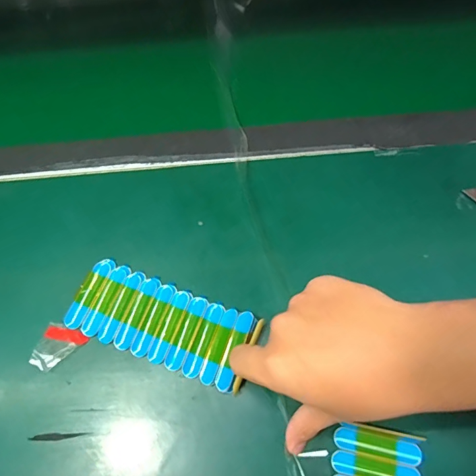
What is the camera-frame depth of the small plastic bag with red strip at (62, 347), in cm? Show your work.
Edge pixels: (71, 329), (43, 371)
Physical size across the line of sight ≈ 4.2 cm
Size in the image = √((71 - 43)² + (371 - 329)²) = 50 px
Focal length ≈ 400 px
Distance from the camera = focal length × physical size / size in the image = 400 × 4.2 / 50 = 33.6 cm
